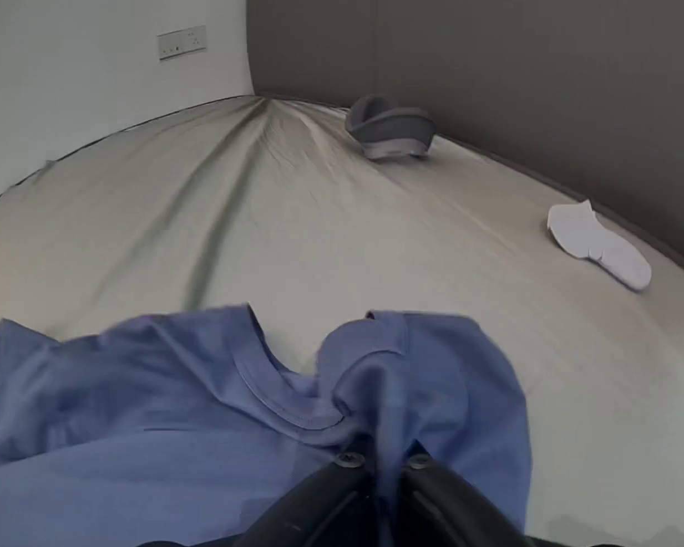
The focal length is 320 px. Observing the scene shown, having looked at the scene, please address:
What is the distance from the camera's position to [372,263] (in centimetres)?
24.0

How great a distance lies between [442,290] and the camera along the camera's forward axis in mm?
215

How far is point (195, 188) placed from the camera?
0.369 meters

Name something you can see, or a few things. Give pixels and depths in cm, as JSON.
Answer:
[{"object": "white sock", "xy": [597, 251], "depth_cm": 24.4}, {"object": "shirt", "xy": [127, 450], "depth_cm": 14.0}]

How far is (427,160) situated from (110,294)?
0.405 meters

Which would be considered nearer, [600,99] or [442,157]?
[600,99]

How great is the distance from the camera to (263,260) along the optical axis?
24.8cm

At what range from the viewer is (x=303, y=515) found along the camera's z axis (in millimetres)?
61

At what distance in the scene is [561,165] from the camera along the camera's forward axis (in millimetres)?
365

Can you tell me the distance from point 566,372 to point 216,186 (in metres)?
0.398

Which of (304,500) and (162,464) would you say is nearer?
(304,500)

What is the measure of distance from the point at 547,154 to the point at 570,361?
1.154ft

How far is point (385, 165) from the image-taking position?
15.66 inches

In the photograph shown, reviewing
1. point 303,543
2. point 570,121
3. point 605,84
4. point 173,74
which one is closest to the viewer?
point 303,543

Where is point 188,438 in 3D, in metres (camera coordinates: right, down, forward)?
(-0.089, 0.089, 0.149)

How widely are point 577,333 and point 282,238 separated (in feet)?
0.808

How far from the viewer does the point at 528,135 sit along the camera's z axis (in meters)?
0.385

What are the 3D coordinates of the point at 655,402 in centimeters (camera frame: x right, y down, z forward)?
(20.8, 8.3, 12.5)
